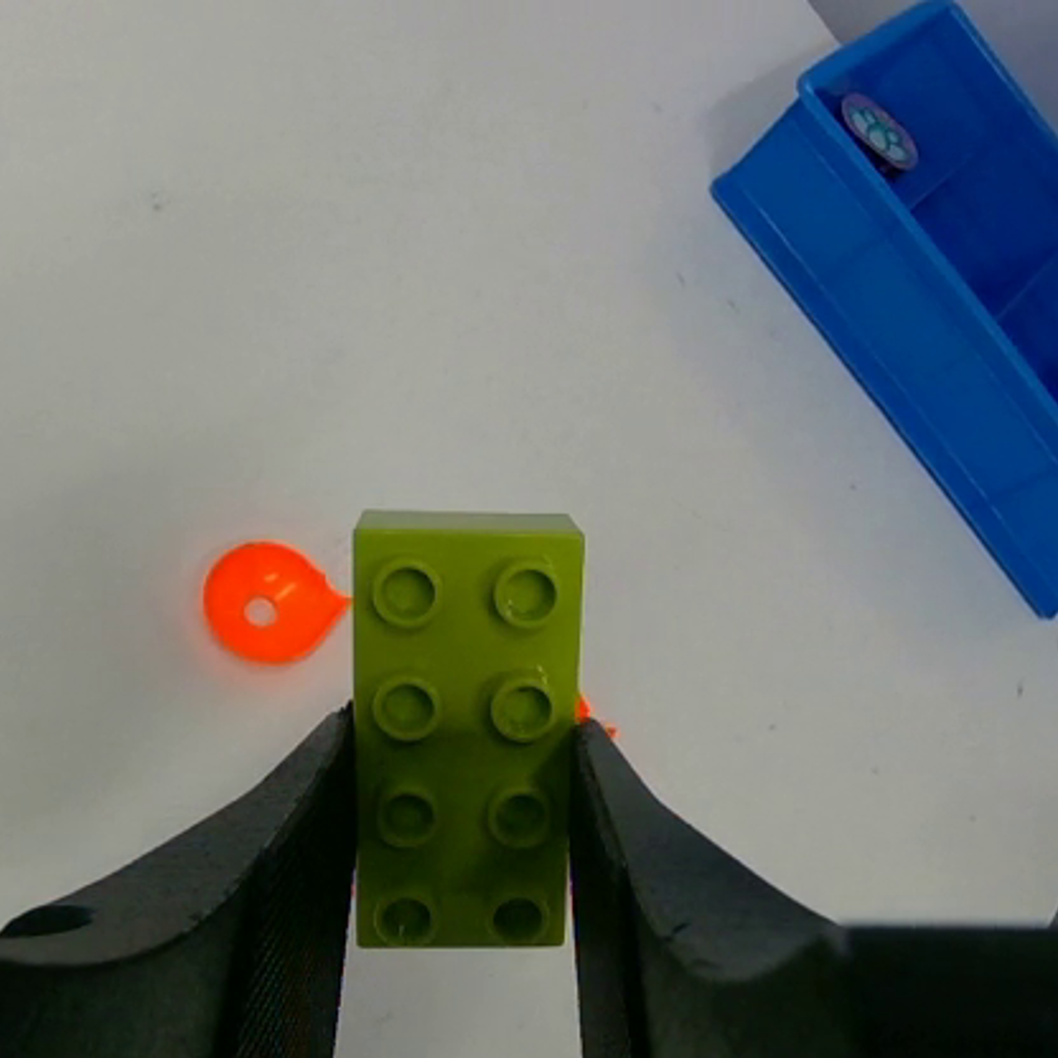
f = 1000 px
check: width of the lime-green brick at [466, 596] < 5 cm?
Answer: yes
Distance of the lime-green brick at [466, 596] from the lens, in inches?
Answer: It's roughly 5.3 in from the lens.
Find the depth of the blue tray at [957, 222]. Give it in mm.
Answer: It's about 678 mm away.
